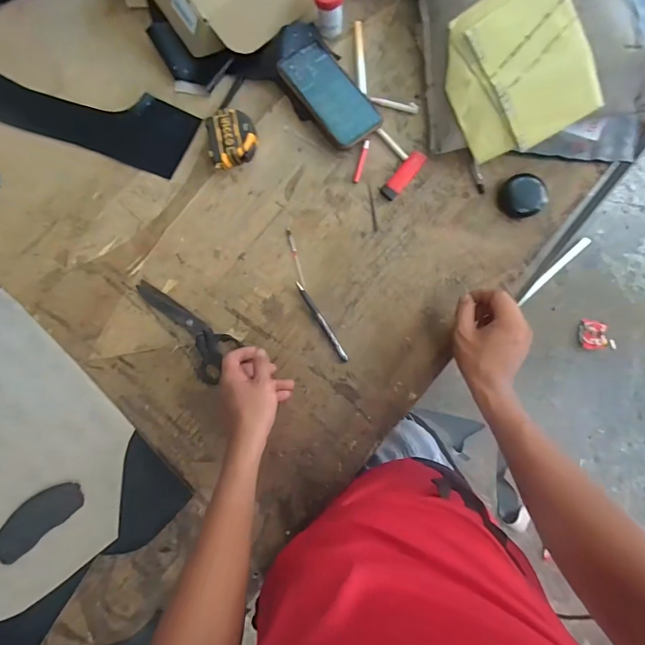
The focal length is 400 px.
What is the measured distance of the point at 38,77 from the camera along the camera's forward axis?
64.5 centimetres

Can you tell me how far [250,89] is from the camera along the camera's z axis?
2.027 feet

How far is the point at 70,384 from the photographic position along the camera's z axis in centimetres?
57.4

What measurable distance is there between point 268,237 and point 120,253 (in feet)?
0.750

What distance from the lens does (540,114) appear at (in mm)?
507

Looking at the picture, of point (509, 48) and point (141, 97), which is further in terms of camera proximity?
point (141, 97)

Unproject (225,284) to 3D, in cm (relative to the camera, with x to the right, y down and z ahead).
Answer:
(-14.3, -5.6, 58.5)

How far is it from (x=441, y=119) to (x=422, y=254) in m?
0.191

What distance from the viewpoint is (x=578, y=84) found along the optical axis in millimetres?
490

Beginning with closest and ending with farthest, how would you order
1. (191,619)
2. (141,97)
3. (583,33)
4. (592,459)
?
(191,619) → (583,33) → (141,97) → (592,459)

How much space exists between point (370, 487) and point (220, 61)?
25.99 inches

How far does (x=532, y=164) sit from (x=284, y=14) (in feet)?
1.394

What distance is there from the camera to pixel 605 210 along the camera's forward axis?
1.410 meters

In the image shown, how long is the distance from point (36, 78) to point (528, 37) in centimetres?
74.0

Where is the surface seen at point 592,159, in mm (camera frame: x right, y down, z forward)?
(379, -229, 555)

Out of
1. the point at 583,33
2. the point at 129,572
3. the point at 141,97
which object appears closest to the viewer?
the point at 583,33

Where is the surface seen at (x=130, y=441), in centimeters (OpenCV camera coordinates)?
(-28.2, 17.4, 58.1)

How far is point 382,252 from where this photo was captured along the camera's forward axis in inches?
22.65

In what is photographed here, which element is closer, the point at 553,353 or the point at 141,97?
the point at 141,97

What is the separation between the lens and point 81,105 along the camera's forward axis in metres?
0.632

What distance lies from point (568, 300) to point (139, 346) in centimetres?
140.9

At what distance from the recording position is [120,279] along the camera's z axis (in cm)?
60.2

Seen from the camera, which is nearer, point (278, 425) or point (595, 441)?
point (278, 425)
